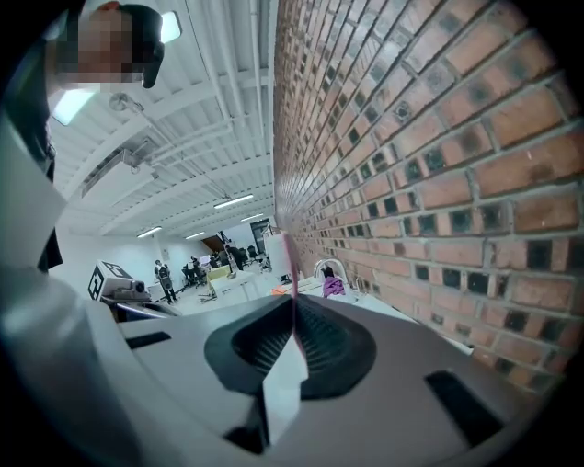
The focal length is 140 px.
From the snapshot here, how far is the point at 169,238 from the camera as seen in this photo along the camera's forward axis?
4.344 m

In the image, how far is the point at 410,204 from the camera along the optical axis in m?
0.261

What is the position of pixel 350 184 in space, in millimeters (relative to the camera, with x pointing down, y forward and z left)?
(-180, 469, -216)

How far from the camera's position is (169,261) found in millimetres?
4197

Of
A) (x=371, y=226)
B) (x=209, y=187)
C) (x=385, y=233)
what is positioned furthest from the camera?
(x=209, y=187)

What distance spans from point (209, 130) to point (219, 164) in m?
1.154

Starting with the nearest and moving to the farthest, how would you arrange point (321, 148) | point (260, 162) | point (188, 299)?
1. point (321, 148)
2. point (260, 162)
3. point (188, 299)

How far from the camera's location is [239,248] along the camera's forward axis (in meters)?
4.808

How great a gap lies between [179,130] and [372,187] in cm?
238.3

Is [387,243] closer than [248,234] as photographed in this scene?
Yes

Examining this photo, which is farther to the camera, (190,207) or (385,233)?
(190,207)

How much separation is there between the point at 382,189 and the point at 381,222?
0.103 metres

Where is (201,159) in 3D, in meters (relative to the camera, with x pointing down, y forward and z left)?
(-1.391, 2.163, 1.713)

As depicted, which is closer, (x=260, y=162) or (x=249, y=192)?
(x=260, y=162)

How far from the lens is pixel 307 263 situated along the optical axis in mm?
1920

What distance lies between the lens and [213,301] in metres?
3.245

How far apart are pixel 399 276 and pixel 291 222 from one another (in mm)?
2017

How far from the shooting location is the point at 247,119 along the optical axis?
62.45 inches

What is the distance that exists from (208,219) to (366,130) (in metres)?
5.216

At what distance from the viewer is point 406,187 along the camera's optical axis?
25.9 centimetres

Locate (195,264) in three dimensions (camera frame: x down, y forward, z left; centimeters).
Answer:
(119.5, 463.1, 367.8)

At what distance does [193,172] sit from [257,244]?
306.9 centimetres

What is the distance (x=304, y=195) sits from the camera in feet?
3.566
